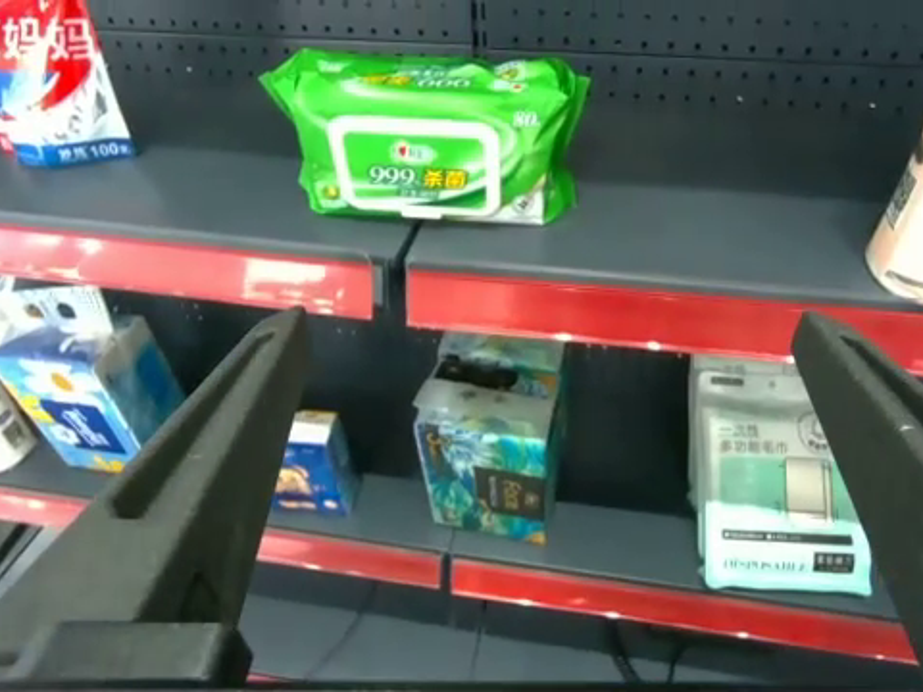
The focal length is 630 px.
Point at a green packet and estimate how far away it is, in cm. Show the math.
Position in the image: (435, 135)
Opposite edges: (298, 130), (567, 143)
Size in the image = √((567 - 298)² + (143 - 130)²) = 269 px
Actual size ≈ 18.3 cm
Depth = focal length · actual size / size in the image = 630 · 18.3 / 269 = 42.9 cm
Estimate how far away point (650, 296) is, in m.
0.42
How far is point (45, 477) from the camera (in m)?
0.75
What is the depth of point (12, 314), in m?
0.67
